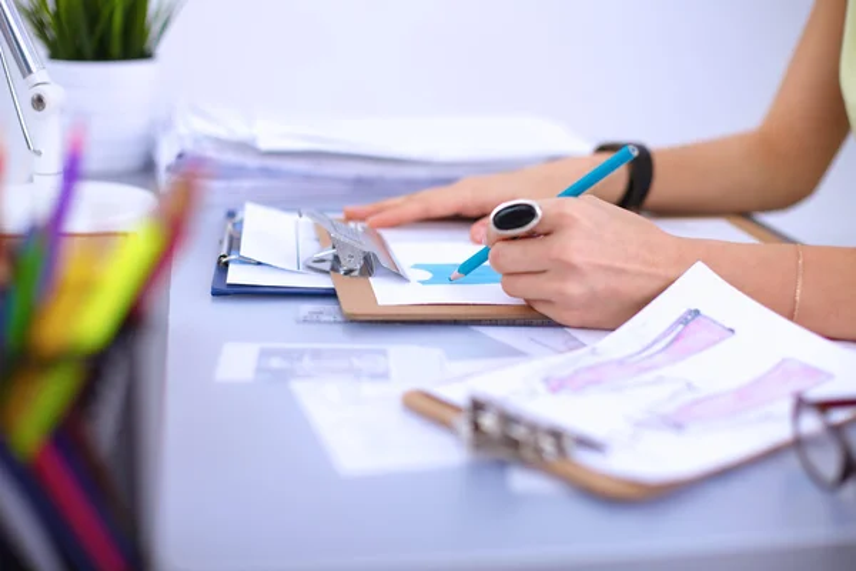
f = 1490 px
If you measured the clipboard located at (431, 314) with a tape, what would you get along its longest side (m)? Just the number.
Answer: 0.284
